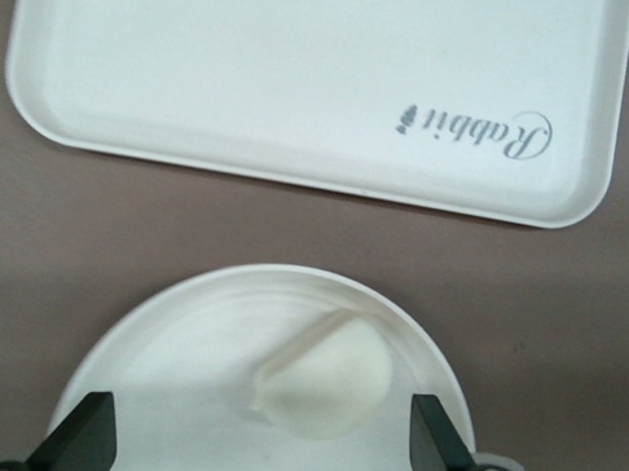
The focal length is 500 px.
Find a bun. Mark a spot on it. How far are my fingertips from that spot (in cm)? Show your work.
Where the fingertips would meet: pixel (262, 424), depth ≈ 16.4 cm
Bun: pixel (321, 374), depth ≈ 23.7 cm
Ahead = object depth − fingertip depth = 23.7 − 16.4 = 7.3 cm
Right of the fingertips ≈ 2.3 cm
Down from the fingertips ≈ 0.4 cm
Distance = √(ahead² + right² + down²) = √(7.3² + 2.3² + 0.4²) = 7.7 cm
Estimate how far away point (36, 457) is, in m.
0.116
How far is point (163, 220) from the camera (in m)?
0.246
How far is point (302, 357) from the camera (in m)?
0.237
